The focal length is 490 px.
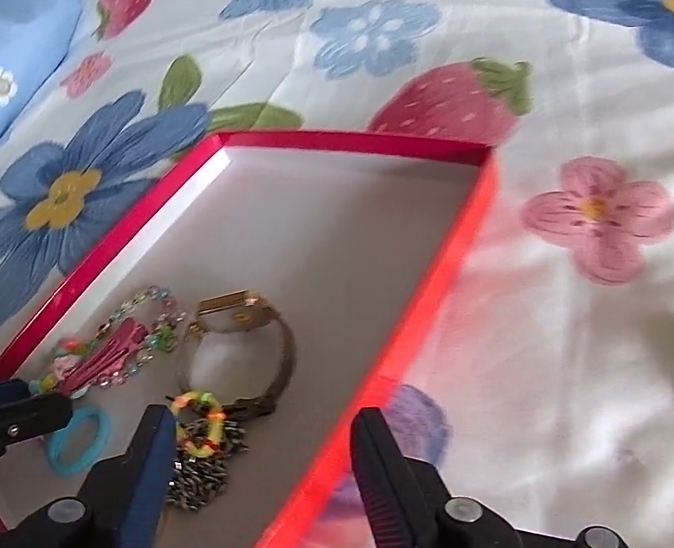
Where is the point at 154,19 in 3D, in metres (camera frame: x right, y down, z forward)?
(-0.214, -0.320, 0.517)

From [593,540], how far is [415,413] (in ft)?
0.378

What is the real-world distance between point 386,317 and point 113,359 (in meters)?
0.146

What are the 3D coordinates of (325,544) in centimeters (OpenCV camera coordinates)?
(-0.1, 9.4, 15.3)

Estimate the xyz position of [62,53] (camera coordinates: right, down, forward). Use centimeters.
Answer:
(-38.1, -32.6, 57.2)

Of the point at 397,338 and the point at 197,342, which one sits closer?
the point at 397,338

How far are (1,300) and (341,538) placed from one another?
1.040 feet

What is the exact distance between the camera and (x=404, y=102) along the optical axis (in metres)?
0.334

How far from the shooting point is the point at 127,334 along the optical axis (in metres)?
0.241

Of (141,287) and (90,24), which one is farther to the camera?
(90,24)

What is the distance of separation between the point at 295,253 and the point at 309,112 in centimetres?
15.9

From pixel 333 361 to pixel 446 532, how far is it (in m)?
0.137

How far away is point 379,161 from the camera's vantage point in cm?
28.5

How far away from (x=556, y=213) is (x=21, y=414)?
275mm

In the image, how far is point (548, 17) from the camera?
0.333m

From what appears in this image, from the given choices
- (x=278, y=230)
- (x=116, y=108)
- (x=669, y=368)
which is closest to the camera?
(x=669, y=368)

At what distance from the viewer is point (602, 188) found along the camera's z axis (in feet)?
0.751

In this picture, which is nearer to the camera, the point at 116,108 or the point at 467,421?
the point at 467,421

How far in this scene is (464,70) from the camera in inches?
12.87

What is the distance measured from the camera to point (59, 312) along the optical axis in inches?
10.68

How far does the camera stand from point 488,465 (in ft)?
0.527

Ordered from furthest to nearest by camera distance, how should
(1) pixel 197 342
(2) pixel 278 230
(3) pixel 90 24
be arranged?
(3) pixel 90 24
(2) pixel 278 230
(1) pixel 197 342

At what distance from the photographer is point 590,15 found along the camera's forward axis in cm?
32.3
